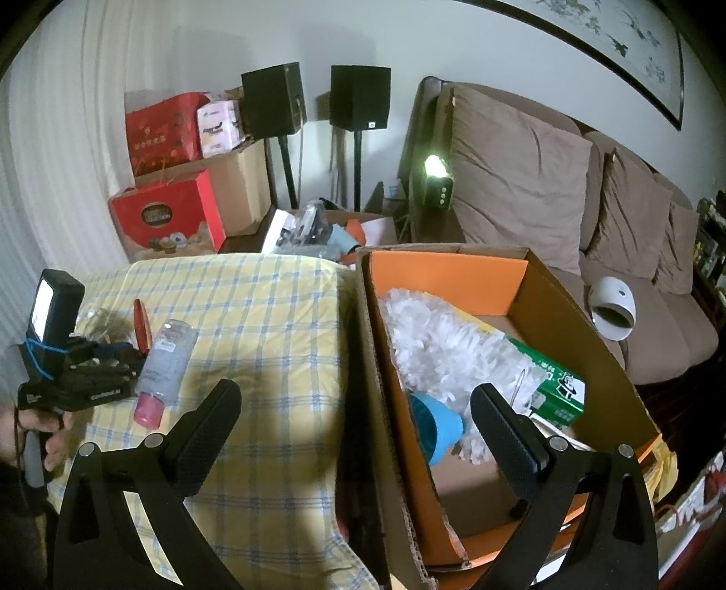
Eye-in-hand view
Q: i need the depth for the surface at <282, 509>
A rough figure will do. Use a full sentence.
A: Relative to the camera, the surface at <282, 509> sits at a depth of 17 cm.
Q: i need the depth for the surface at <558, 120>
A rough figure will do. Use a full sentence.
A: Relative to the camera, the surface at <558, 120> sits at a depth of 64 cm.
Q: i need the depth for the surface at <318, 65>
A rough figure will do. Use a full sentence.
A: Relative to the camera, the surface at <318, 65> sits at a depth of 73 cm.
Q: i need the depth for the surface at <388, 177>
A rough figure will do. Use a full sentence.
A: Relative to the camera, the surface at <388, 177> sits at a depth of 104 cm.
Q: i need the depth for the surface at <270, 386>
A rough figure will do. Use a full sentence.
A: Relative to the camera, the surface at <270, 386> sits at a depth of 25 cm.
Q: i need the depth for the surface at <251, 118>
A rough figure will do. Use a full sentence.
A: Relative to the camera, the surface at <251, 118> sits at a depth of 63 cm.
